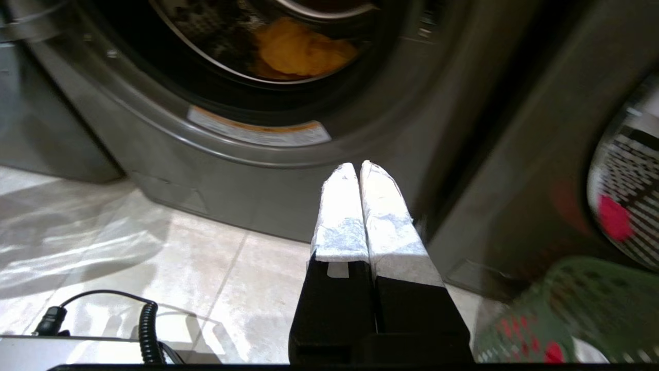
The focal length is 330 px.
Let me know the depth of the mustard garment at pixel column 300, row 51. approx. 0.752 m
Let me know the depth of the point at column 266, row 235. approx. 0.839 m
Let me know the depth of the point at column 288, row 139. approx. 0.567 m
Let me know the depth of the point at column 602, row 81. approx. 0.350 m
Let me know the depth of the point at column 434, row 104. approx. 0.418 m
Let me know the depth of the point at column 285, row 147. approx. 0.574 m
